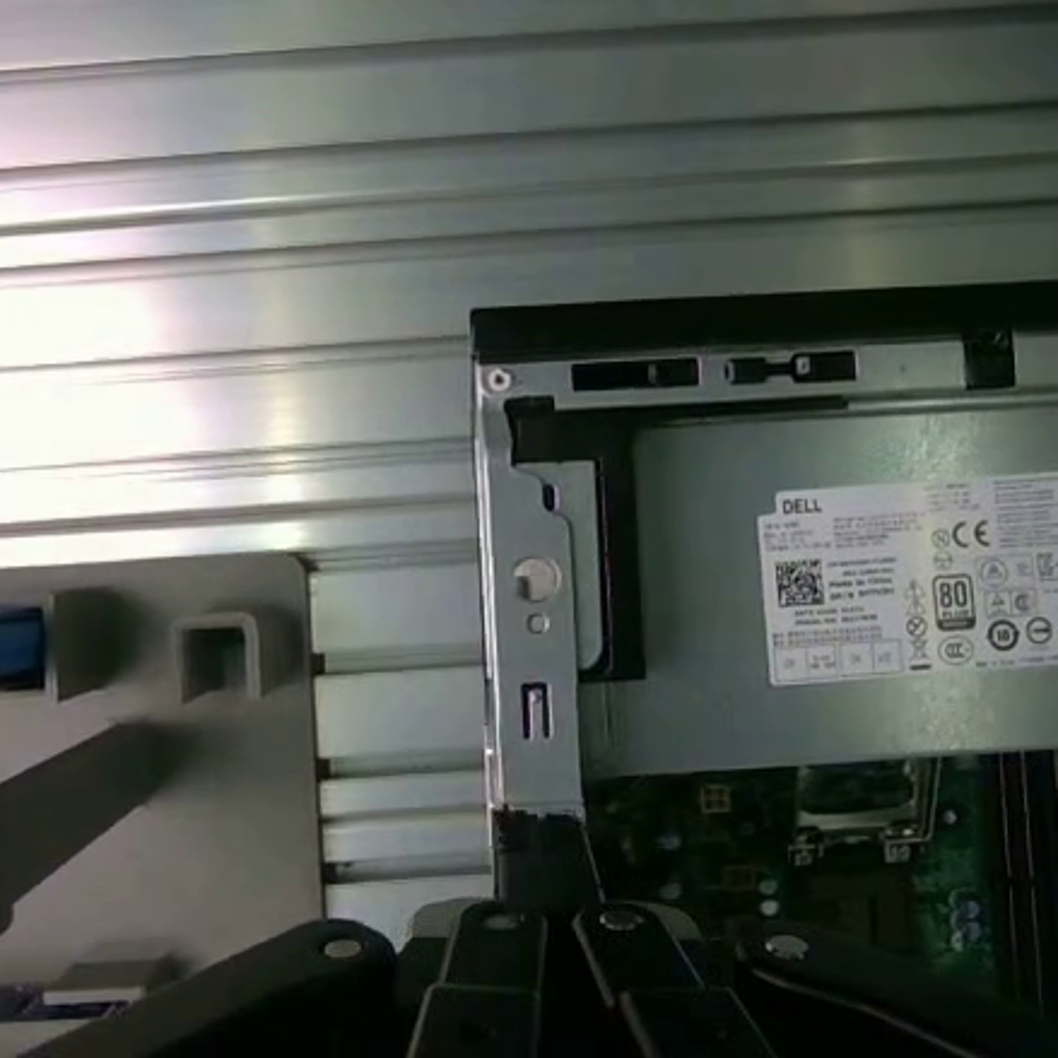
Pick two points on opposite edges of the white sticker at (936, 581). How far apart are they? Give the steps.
Physical size: about 4.0 cm
Edges: (929, 486), (943, 669)
Size in the image = sqrt((943 - 929)^2 + (669 - 486)^2) = 184 px
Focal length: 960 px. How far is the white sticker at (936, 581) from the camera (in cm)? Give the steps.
Depth = focal length * physical size / size in the image = 960 * 4.0 / 184 = 20.9 cm
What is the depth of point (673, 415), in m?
0.206
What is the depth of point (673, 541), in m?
0.209
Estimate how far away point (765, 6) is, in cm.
37.7
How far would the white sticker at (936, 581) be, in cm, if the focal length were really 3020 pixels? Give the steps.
Depth = focal length * physical size / size in the image = 3020 * 4.0 / 184 = 65.7 cm
